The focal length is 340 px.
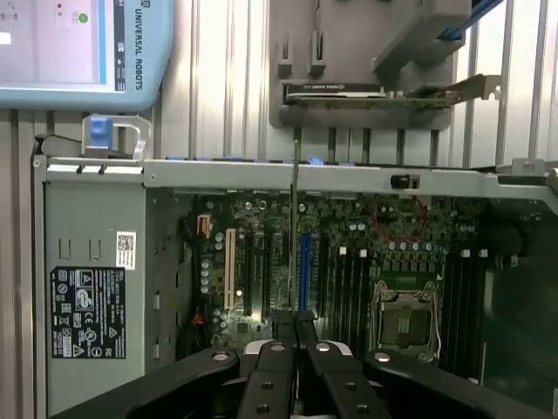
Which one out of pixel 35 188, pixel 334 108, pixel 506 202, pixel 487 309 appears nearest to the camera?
pixel 35 188

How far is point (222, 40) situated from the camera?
0.383 m

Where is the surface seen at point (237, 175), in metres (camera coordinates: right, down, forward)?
(-0.026, -0.025, 0.224)

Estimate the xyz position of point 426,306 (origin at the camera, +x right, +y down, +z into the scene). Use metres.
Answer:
(0.166, 0.104, 0.381)

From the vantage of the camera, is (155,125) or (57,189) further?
(155,125)

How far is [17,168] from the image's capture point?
0.385 metres

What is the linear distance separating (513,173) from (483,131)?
18.2 centimetres

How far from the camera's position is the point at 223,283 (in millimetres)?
380

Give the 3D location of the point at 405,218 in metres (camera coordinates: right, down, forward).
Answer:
(0.142, 0.006, 0.381)

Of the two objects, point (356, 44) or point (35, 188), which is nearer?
point (35, 188)

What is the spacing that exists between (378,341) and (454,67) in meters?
0.327

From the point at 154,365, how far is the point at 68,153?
16.9 cm

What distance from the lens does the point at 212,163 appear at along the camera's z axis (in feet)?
0.732

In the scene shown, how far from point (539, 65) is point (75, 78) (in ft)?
1.705

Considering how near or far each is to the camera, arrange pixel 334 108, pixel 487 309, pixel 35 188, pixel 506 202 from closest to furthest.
pixel 35 188 → pixel 506 202 → pixel 334 108 → pixel 487 309

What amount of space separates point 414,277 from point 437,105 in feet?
0.607

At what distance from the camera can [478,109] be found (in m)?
0.398

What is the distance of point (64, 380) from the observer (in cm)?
23.3

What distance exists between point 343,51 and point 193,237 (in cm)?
26.0

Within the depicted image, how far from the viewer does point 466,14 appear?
0.247m

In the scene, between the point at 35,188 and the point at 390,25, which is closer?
the point at 35,188

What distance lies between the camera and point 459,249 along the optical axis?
38.2 centimetres

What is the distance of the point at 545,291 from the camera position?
11.95 inches
